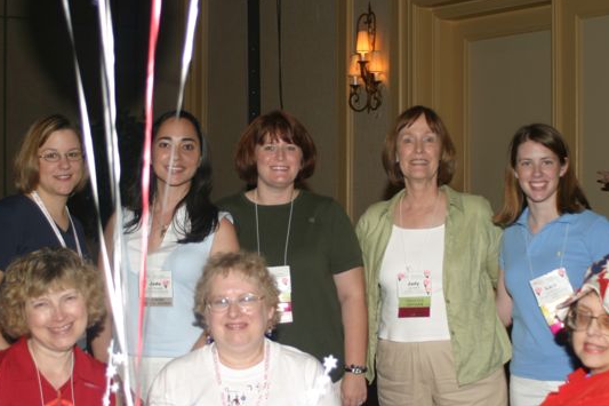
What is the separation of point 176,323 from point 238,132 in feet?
17.3

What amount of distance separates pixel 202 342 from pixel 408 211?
2.78ft

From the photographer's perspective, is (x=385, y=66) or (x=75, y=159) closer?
(x=75, y=159)

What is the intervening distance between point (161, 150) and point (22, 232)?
1.70 feet

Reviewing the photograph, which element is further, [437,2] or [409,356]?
[437,2]

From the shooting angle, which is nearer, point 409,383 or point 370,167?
point 409,383

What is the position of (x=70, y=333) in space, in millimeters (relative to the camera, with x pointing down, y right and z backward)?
(317, -570, -2303)

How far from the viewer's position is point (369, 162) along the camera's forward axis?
6628 mm

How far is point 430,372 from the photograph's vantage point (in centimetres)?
305

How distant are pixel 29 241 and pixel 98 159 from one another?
294 cm

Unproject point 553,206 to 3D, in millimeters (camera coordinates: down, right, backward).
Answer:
(11, 777, -2971)

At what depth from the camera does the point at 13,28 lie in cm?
804

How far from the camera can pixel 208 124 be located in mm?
8582

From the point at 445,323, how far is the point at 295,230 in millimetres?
569

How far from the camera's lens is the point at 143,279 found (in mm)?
1175

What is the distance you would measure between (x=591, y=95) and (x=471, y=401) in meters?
2.85

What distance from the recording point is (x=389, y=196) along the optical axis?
6358 mm

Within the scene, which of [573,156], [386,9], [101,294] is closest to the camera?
[101,294]

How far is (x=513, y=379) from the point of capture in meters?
2.97

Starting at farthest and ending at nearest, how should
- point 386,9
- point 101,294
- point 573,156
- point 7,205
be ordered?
point 386,9 → point 573,156 → point 7,205 → point 101,294

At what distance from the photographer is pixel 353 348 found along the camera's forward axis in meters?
3.12

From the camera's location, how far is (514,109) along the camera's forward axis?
595 centimetres

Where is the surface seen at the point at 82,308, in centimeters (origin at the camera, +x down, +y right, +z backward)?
(26, -54, -232)
